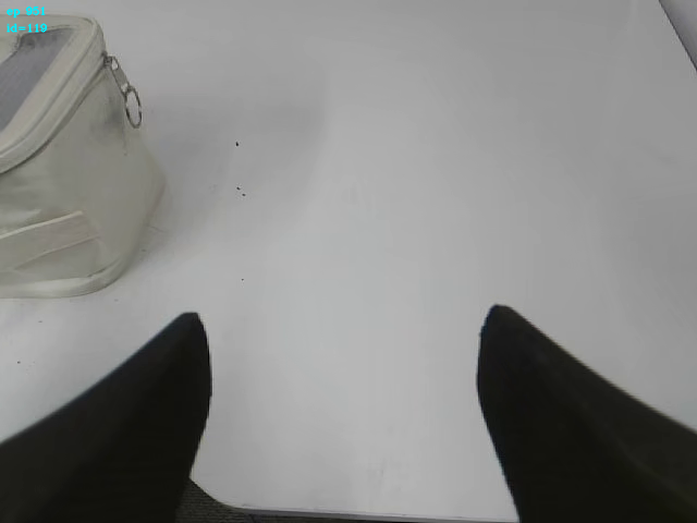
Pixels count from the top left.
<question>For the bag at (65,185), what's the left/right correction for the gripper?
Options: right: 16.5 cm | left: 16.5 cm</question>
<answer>left: 16.5 cm</answer>
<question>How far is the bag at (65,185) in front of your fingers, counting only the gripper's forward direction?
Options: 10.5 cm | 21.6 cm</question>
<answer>21.6 cm</answer>
